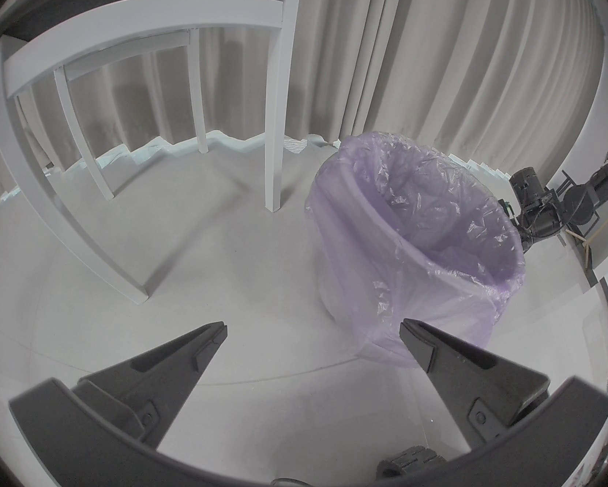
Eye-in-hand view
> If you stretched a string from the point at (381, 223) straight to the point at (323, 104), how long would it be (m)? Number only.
0.660
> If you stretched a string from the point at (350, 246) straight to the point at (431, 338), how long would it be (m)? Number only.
0.087
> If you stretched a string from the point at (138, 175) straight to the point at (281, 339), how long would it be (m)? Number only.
0.633
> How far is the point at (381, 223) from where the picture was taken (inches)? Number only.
4.6
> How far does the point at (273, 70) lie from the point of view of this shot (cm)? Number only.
20.4
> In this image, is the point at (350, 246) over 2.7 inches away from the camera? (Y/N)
Y
